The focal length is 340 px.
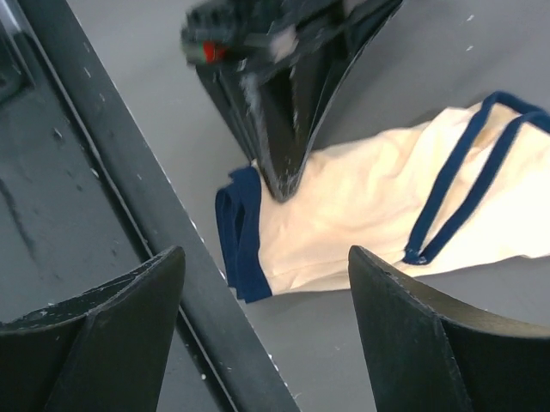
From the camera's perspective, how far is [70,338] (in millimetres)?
64

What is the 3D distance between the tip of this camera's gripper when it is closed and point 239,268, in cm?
5.0

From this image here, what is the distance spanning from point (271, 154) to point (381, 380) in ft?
0.36

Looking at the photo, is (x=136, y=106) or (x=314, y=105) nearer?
(x=314, y=105)

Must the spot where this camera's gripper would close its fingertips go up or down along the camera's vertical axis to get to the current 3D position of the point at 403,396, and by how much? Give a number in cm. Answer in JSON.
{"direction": "down", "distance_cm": 3.0}

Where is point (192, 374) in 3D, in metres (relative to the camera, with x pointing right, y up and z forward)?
(-0.051, -0.101, 0.204)

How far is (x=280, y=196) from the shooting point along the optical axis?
190mm

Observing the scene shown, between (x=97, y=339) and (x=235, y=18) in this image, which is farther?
(x=235, y=18)

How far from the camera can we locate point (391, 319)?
0.321 ft

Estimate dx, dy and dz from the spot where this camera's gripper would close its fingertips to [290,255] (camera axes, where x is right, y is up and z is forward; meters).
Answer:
(0.013, -0.007, 0.050)

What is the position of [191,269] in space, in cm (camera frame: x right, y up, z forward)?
(-5.5, -3.9, 22.0)

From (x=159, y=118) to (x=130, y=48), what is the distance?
2.31 inches

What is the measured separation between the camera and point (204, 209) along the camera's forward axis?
21.8 centimetres

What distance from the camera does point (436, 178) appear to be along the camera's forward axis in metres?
0.19

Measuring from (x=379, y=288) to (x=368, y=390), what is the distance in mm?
122

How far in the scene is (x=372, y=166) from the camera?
0.20 meters

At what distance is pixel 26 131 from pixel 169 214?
11.8cm

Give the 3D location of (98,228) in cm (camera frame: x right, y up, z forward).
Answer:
(-11.6, -1.3, 22.0)

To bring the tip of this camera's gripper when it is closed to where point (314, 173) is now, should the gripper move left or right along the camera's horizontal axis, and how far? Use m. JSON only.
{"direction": "right", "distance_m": 0.028}

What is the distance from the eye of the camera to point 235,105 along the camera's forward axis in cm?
15.7

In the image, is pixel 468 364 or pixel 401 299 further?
pixel 401 299

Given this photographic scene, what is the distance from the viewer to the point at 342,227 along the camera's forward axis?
0.653ft

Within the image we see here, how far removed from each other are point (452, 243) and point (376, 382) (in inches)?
4.57

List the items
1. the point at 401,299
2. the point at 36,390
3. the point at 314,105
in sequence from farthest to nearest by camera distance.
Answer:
the point at 314,105, the point at 401,299, the point at 36,390

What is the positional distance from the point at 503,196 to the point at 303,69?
13.6 centimetres

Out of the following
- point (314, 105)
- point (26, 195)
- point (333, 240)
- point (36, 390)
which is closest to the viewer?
point (36, 390)

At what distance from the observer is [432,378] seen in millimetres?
73
